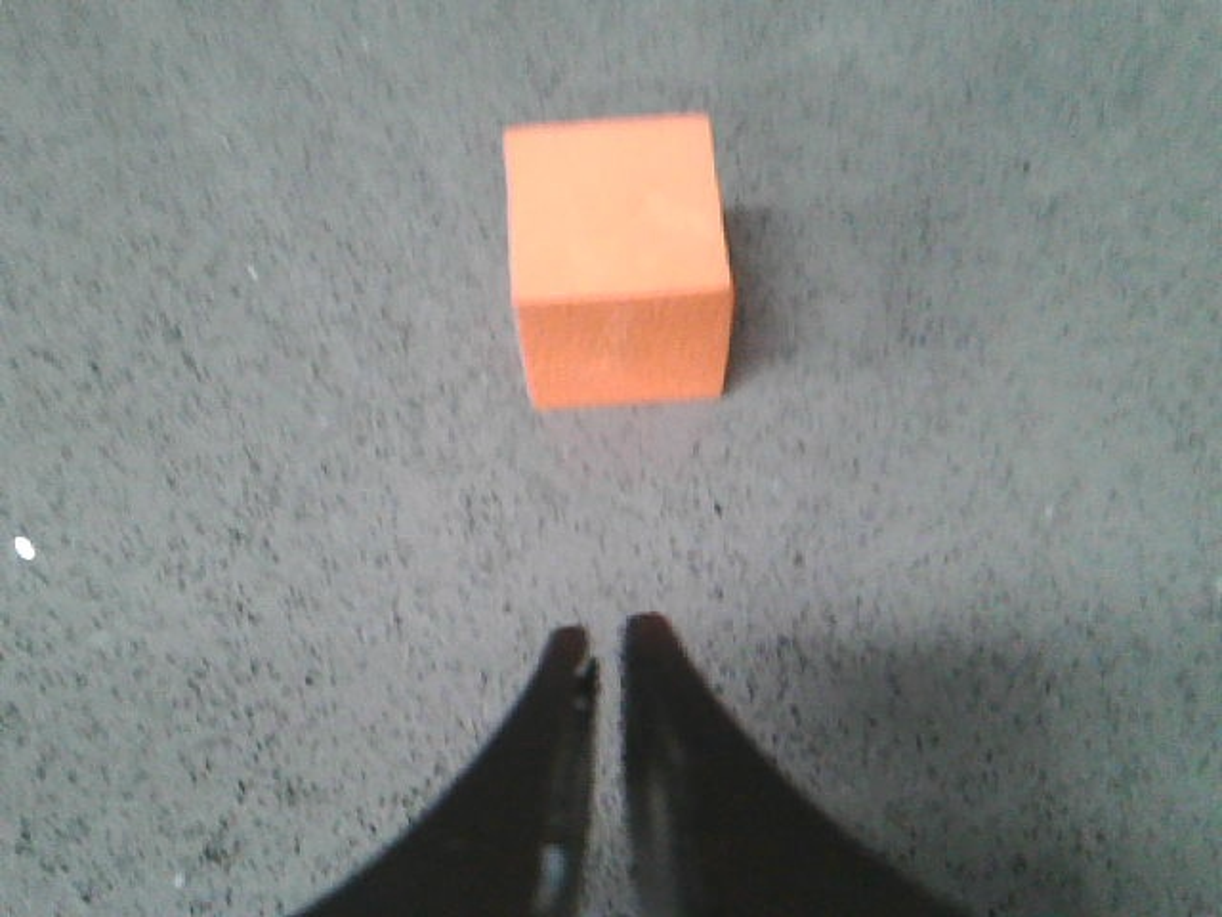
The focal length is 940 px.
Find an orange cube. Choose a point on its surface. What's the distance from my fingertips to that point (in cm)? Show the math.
Where the fingertips would meet: pixel (628, 694), depth ≈ 11.7 cm
Orange cube: pixel (621, 285), depth ≈ 24.1 cm
Forward = object depth − fingertip depth = 24.1 − 11.7 = 12.4 cm
Right of the fingertips ≈ 0.1 cm
Down from the fingertips ≈ -7.1 cm
Total distance = √(forward² + right² + down²) = √(12.4² + 0.1² + (-7.1)²) = 14.3 cm
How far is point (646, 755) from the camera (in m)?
0.087
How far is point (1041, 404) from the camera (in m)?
0.289
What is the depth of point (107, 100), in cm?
36.3
